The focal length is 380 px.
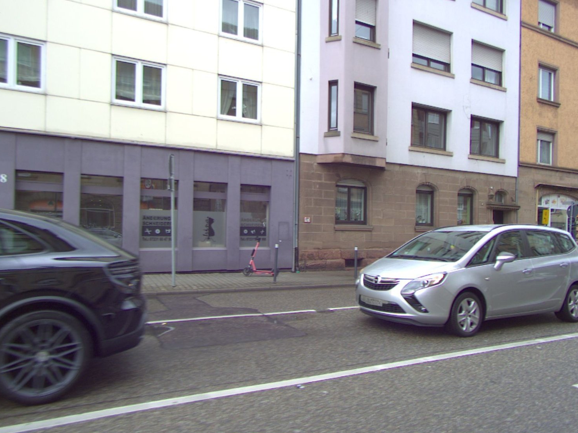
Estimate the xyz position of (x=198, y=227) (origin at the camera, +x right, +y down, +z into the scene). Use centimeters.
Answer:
(-288, 33, 1198)

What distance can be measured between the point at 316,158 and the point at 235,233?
4.07 m

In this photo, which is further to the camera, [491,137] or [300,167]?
[491,137]

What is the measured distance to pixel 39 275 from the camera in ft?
9.75

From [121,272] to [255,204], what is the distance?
12279 millimetres

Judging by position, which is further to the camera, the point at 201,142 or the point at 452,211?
the point at 452,211

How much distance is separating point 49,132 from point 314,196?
8.56 meters

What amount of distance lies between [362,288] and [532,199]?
1895 cm

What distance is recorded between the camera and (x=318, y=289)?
9.93 metres

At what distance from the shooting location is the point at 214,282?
9.91 metres

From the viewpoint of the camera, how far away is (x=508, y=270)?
6.26 m

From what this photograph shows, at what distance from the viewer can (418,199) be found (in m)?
17.5

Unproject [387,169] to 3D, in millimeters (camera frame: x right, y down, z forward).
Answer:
(3903, -1797, 15822)

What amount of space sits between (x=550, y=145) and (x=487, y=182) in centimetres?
558

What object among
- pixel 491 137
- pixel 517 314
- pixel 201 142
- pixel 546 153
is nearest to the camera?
pixel 517 314

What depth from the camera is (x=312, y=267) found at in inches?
545

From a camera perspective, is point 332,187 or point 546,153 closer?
point 332,187

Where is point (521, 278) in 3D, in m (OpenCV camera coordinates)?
(3.68, 0.95, 6.38)

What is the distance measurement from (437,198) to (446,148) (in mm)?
2179

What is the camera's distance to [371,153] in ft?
47.7

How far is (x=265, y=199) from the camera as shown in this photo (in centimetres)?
1336

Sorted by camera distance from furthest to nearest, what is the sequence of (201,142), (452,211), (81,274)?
(452,211) → (201,142) → (81,274)

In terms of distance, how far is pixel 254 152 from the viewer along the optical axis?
12.7 m
